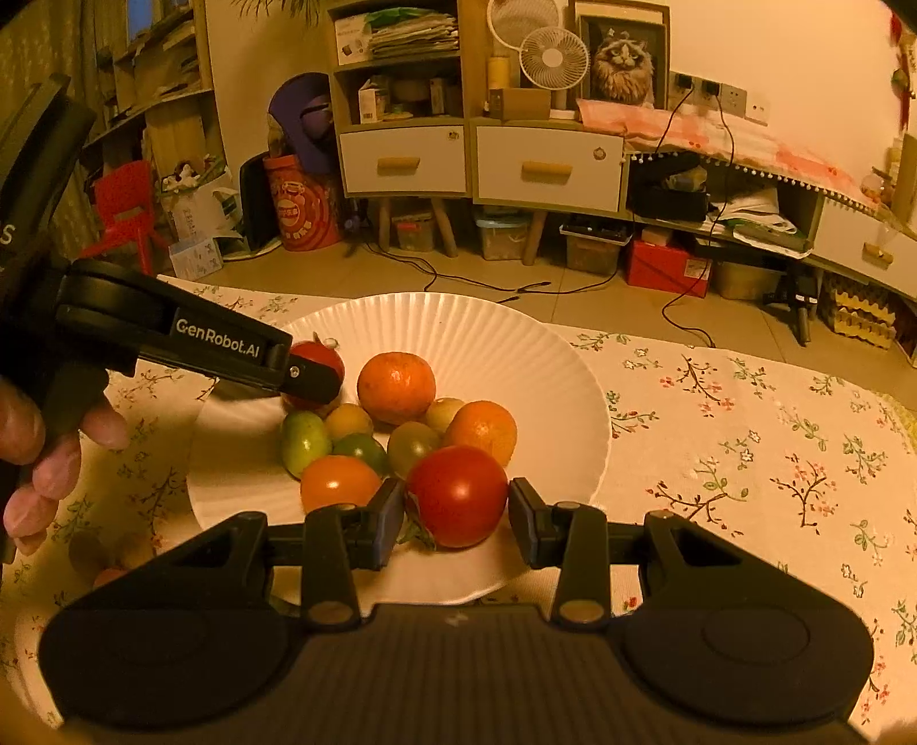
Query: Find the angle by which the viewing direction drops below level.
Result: 40°.
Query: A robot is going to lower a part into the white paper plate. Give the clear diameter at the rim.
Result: 198 mm.
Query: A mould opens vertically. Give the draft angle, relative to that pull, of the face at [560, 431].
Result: 59°.
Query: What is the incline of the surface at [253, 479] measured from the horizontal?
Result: 30°.
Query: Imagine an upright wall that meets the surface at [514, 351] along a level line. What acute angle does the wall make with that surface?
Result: 65°.
